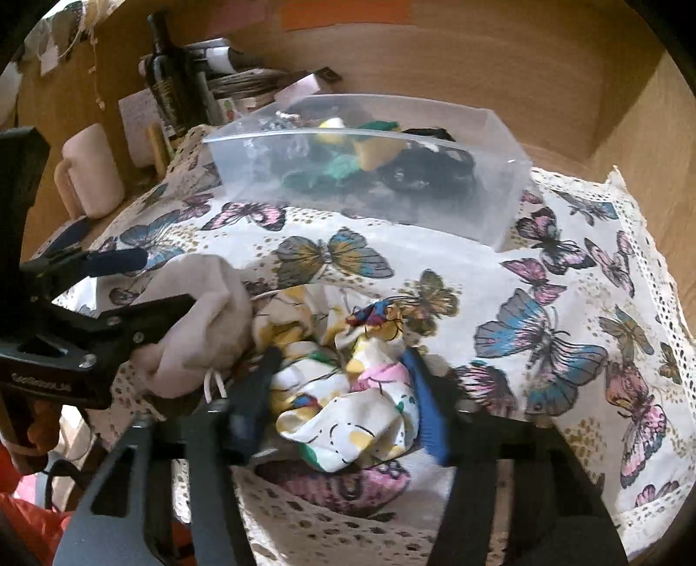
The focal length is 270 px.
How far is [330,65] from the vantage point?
32.0 centimetres

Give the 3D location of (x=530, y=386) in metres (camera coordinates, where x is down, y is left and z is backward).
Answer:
(0.047, -0.090, -0.098)

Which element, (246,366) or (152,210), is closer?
(246,366)

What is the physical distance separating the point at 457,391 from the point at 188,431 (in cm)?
8.8

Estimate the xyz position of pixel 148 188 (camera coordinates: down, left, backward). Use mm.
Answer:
(-167, 321, -338)

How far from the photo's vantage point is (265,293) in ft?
0.51

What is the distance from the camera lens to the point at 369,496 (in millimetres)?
73

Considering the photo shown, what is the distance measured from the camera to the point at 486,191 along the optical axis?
15.0 centimetres

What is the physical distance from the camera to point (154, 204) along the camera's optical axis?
239 millimetres

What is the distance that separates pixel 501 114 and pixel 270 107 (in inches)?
12.92

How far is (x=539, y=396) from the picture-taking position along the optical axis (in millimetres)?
97

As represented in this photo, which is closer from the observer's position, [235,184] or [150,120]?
[235,184]

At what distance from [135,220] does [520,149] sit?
1.172ft

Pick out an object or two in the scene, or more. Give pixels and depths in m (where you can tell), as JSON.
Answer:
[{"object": "clear plastic bin", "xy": [500, 205]}, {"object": "crumpled white patterned cloth", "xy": [349, 400], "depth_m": 0.083}, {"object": "cream mug", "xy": [92, 173]}, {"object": "pale pink cloth", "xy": [196, 304], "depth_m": 0.111}, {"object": "dark wine bottle", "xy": [168, 83]}]

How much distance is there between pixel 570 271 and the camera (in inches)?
6.10

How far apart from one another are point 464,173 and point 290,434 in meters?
0.17

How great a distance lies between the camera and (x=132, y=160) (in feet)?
1.12
